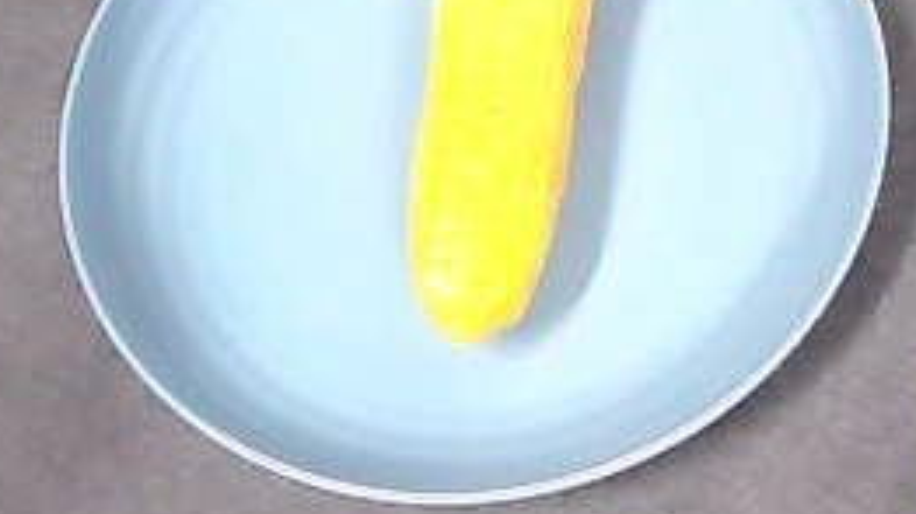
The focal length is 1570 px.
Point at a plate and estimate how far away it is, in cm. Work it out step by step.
Position in the image: (249, 64)
Endpoints: (61, 138), (886, 138)
Apparent size = 886 - 61 = 825 px
True size ≈ 20.0 cm
Depth = focal length · true size / apparent size = 1570 · 20.0 / 825 = 38.1 cm
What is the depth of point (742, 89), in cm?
38.9
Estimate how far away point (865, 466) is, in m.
0.344
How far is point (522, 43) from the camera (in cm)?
36.6
